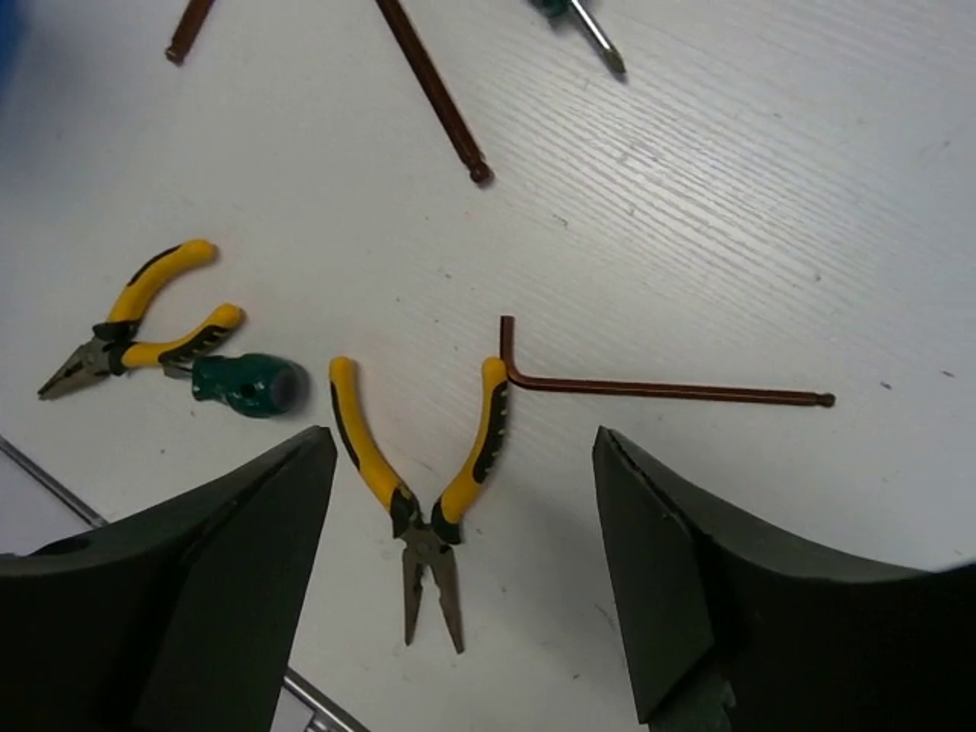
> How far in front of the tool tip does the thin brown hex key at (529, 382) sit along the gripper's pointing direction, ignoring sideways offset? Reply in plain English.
Along where the gripper points, the separation between its tips and the thin brown hex key at (529, 382) is 9.5 centimetres.
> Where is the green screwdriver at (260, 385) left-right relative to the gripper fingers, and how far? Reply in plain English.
Seen from the wrist camera, the green screwdriver at (260, 385) is offset from the fingertips by 10.8 centimetres left.
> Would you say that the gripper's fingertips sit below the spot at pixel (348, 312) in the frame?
Yes.
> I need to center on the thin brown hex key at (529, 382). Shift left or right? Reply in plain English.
The side of the gripper that the thin brown hex key at (529, 382) is on is the right.
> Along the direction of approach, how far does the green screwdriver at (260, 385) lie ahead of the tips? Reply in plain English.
The approach depth from the fingertips to the green screwdriver at (260, 385) is about 10.1 centimetres.
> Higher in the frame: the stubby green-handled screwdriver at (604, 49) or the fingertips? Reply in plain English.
In the frame, the stubby green-handled screwdriver at (604, 49) appears higher than the fingertips.
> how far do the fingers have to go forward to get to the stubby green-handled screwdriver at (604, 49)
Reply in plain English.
Ignoring sideways offset, the stubby green-handled screwdriver at (604, 49) is ahead of the fingertips along the gripper's axis by 18.9 centimetres.
